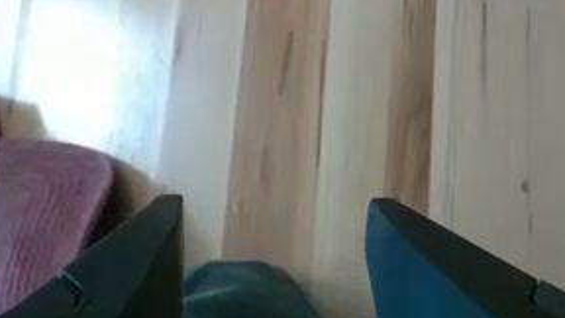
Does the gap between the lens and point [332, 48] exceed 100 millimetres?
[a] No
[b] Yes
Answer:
[b] Yes
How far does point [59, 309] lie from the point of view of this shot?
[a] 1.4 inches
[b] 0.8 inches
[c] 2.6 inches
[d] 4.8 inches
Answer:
[c] 2.6 inches
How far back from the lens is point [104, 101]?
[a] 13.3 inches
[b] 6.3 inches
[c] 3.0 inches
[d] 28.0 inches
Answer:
[a] 13.3 inches
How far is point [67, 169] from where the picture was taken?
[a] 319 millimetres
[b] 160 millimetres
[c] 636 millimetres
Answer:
[a] 319 millimetres
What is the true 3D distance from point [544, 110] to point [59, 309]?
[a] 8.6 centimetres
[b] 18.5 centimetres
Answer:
[b] 18.5 centimetres
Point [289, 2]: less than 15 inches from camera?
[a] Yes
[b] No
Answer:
[a] Yes
